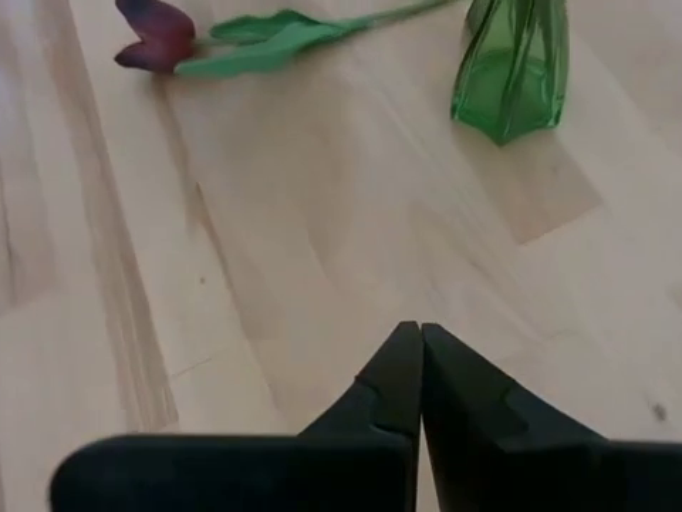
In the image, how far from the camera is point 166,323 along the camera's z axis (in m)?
0.247

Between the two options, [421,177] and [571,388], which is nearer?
[571,388]

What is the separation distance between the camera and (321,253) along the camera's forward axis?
0.791 ft

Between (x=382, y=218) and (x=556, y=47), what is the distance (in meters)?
0.115

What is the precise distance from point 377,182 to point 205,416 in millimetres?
146

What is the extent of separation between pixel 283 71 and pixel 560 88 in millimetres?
164

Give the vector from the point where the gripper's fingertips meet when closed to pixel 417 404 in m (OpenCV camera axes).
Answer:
(-0.009, 0.002, -0.043)

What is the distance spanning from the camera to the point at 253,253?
25.0cm

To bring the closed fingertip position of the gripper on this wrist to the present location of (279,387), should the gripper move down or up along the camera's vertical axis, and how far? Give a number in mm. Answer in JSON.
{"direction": "down", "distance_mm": 44}

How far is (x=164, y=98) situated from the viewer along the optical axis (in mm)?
303

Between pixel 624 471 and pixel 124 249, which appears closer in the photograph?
pixel 624 471

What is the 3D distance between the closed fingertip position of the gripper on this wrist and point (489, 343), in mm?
112

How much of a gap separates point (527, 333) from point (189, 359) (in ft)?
0.545

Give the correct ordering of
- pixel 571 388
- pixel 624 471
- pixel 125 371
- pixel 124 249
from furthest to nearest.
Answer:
pixel 124 249 > pixel 125 371 > pixel 571 388 > pixel 624 471

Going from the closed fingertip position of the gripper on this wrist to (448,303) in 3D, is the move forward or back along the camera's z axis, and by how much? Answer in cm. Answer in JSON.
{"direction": "forward", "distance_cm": 11.0}

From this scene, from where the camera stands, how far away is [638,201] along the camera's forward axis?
213 mm

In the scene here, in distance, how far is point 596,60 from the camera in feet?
0.802

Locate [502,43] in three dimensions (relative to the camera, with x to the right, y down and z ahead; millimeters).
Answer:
(73, -96, 202)

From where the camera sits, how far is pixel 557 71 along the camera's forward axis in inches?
8.43

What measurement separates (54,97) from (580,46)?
338 mm

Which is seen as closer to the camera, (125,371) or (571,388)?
(571,388)

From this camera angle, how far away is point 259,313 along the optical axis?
0.237 metres

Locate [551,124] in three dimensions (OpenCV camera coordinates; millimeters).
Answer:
(112, -70, 234)

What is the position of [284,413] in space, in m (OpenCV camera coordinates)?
(-0.026, 0.074, 0.217)

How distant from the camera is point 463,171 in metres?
0.239

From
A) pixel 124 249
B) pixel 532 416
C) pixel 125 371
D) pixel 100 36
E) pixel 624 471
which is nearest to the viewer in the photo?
pixel 624 471

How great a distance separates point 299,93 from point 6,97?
0.213 metres
